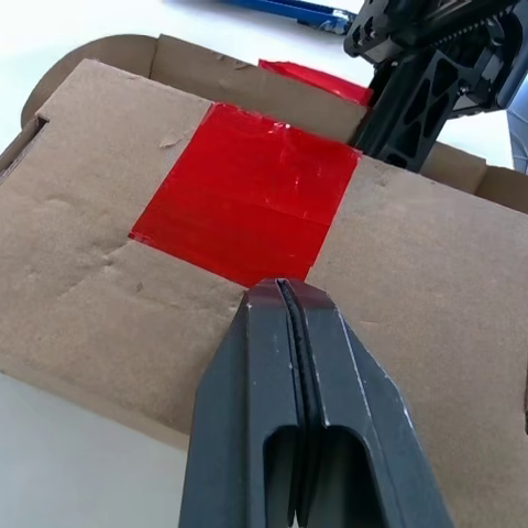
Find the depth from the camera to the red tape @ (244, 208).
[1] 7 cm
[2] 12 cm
[2]
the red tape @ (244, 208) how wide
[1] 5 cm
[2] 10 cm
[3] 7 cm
[1]
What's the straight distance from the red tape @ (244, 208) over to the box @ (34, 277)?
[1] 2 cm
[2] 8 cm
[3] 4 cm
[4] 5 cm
[4]
